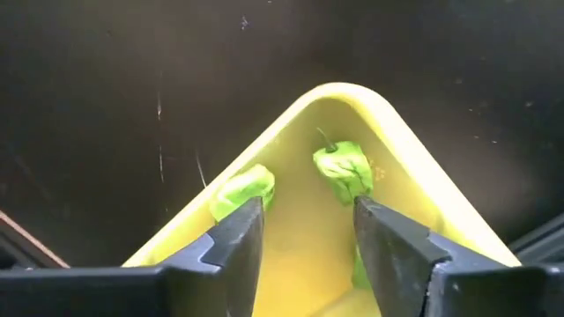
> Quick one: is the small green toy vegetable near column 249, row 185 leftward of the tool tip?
Yes.
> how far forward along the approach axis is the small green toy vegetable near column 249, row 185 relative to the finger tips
3.3 cm.
